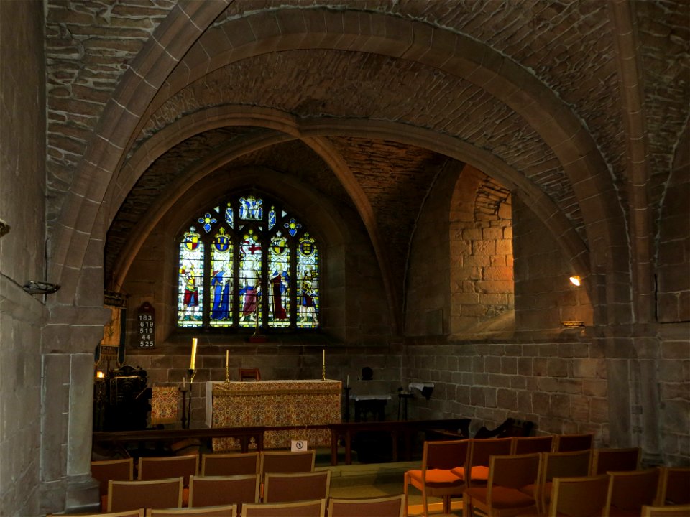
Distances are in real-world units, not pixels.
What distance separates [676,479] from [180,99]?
5.65m

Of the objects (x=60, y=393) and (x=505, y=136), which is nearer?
(x=60, y=393)

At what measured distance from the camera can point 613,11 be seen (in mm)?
6105

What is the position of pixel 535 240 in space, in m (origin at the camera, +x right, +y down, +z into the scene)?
(2.55, -0.24, 9.25)

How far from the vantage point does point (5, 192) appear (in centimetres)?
363

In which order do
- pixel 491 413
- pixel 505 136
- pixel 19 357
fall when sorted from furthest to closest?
pixel 491 413 → pixel 505 136 → pixel 19 357

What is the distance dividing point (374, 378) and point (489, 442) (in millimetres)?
6701

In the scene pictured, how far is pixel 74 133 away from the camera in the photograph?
17.8 ft

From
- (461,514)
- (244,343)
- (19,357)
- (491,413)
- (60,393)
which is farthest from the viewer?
(244,343)

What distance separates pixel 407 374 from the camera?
1288cm

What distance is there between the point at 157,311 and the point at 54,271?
636 centimetres

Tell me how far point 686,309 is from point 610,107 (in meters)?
2.18

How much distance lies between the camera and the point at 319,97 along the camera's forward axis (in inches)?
332

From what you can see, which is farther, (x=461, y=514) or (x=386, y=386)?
(x=386, y=386)

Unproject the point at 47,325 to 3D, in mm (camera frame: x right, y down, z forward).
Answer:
(-2338, 529, 5449)

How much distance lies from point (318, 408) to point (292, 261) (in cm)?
472

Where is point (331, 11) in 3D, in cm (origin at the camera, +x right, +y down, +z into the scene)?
(-13, -236, 659)

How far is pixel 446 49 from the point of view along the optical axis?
22.7ft

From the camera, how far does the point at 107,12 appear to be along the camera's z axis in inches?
206

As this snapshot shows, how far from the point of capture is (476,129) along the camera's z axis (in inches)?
333

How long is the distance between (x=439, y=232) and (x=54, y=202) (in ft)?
23.4

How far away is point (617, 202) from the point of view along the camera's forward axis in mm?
7586

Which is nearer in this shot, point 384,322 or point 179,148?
point 179,148
